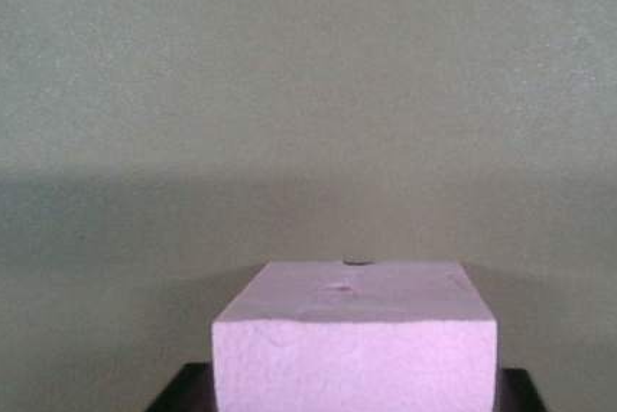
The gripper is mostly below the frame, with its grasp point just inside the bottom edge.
**How far is the fingertip position from the lilac-pink block?
A) 0.021 m
B) 0.058 m
C) 0.034 m**
B) 0.058 m

